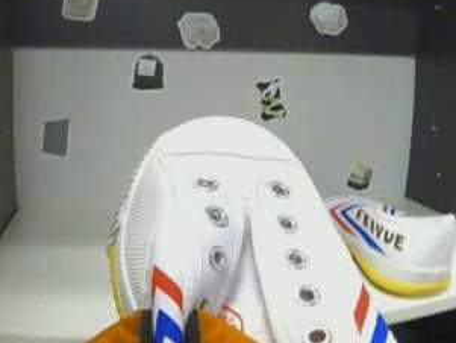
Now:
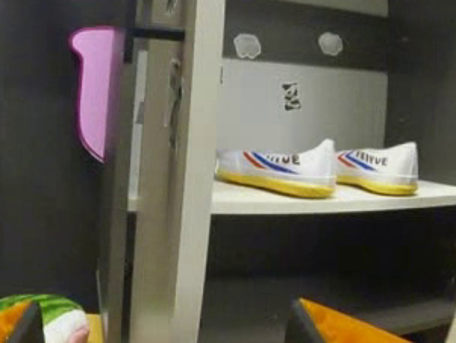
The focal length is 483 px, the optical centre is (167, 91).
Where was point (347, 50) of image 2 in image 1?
[354, 27]
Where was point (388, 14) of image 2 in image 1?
out of view
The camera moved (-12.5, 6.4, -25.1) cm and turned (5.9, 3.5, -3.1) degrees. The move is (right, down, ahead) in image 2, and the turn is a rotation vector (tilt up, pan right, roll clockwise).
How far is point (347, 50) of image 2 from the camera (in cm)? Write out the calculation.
Match in image 1: (354, 27)
Lens distortion: too large to triangulate
Estimated depth ≈ 80.4 cm
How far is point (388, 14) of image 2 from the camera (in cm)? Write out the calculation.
Match in image 1: out of view, so can't triangulate
Estimated depth ≈ 81.7 cm
